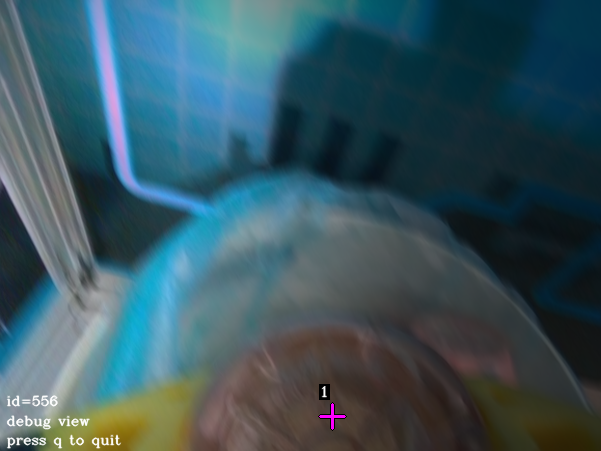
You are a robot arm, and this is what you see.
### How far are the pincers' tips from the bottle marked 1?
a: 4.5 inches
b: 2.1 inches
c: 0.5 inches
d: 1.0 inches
d

